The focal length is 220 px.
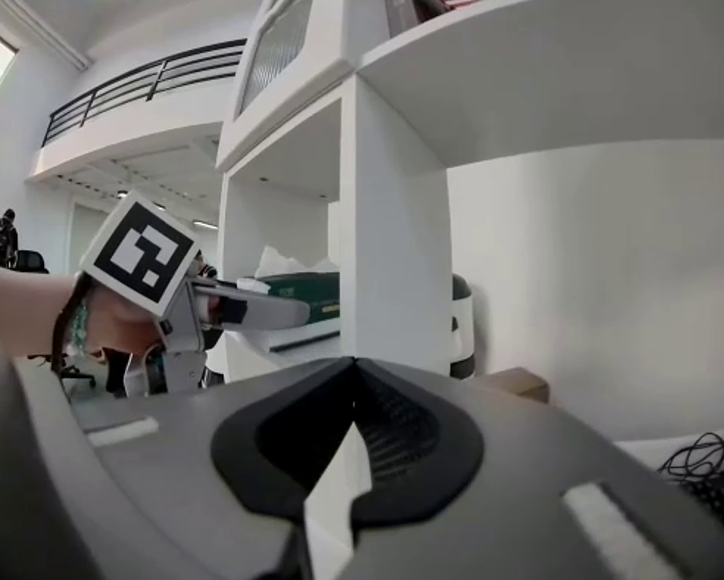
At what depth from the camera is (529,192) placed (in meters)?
0.692

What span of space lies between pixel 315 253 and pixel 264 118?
289 millimetres

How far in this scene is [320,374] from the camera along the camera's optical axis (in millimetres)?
95

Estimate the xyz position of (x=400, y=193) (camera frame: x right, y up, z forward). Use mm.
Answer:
(36, 85, 184)

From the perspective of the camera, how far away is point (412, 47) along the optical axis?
0.099 metres

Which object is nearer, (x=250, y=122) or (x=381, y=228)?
(x=381, y=228)

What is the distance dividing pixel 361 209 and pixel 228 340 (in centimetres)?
30.7

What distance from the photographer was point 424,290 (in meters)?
0.233

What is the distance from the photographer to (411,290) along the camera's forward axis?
208 mm

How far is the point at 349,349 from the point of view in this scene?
0.149 metres

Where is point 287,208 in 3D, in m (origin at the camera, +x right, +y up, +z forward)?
(-0.141, 0.151, 0.384)

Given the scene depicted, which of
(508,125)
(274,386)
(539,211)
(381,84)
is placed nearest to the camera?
(274,386)

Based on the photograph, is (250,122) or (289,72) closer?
(289,72)

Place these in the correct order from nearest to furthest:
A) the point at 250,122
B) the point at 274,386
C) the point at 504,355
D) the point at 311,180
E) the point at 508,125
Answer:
1. the point at 274,386
2. the point at 508,125
3. the point at 250,122
4. the point at 311,180
5. the point at 504,355

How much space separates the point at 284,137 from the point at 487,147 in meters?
0.258

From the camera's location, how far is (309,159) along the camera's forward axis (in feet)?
0.824

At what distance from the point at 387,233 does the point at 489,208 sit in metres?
1.030

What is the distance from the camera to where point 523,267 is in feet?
2.603

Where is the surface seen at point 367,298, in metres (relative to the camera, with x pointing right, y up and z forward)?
(0.004, -0.006, 0.154)

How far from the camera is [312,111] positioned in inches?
6.27

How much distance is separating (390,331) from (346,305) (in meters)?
0.053

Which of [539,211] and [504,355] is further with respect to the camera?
[504,355]

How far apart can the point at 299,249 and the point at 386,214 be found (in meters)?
0.290
